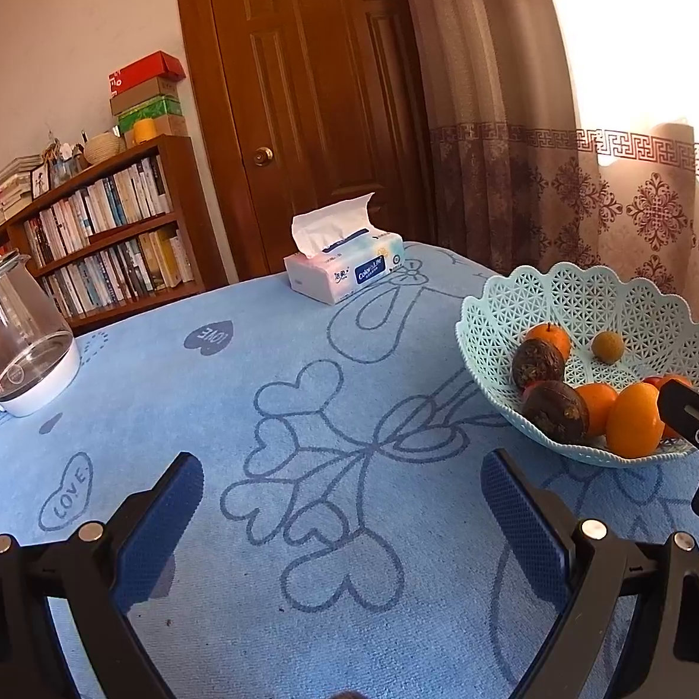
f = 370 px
A grasp on the tissue box at <356, 261> requires a jaw opening of about six centimetres.
In the real scene, the bookshelf at <188, 216> and the tissue box at <356, 261> are separated by ninety-one centimetres, point to point.
Along the camera's viewing axis, the bookshelf at <188, 216> is one hundred seven centimetres out.
Measured end to end, the tissue box at <356, 261> is approximately fifteen centimetres.
The z-distance from the camera to the tissue box at <356, 261> is forty-two centimetres.
The camera sees the pale blue lattice basket at <590, 301> at a depth of twenty-seven centimetres.
